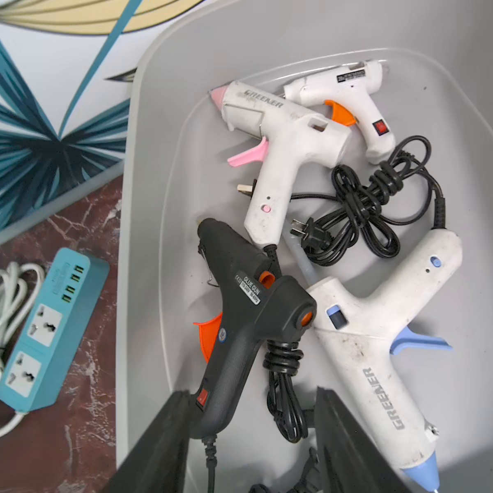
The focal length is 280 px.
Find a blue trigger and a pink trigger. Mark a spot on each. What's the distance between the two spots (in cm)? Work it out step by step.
Blue trigger: pixel (407, 339), depth ~ 23.0 cm
Pink trigger: pixel (257, 153), depth ~ 28.3 cm
Offset across the image ~ 20.4 cm
Depth offset = 28.3 - 23.0 = 5.3 cm
Straight-line distance = sqrt(offset across the image**2 + depth offset**2) = sqrt(20.4**2 + 5.3**2) = 21.1 cm
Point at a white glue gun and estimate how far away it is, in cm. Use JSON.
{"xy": [342, 86], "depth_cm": 29.1}
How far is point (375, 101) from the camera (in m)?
0.300
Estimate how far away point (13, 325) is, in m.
0.326
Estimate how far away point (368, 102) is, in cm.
28.1
